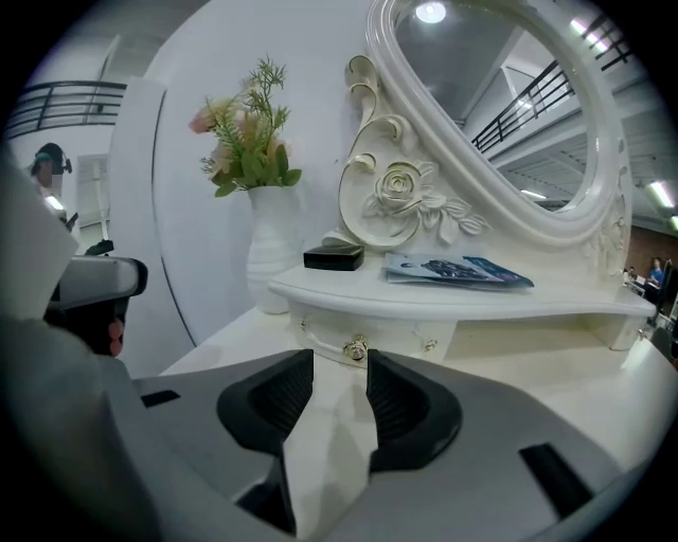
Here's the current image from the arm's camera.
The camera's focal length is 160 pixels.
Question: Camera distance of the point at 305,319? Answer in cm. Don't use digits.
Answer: Sixteen centimetres.

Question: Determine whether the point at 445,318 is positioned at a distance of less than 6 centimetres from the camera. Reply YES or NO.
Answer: NO.

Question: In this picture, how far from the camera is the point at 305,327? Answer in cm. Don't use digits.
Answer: Sixteen centimetres.

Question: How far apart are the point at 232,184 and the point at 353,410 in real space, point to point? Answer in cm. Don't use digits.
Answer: Thirty-one centimetres.

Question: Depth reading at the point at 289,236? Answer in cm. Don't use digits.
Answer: Twenty-four centimetres.

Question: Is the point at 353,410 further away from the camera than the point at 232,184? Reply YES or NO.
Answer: NO.

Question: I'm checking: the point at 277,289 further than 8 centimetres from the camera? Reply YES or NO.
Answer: YES.

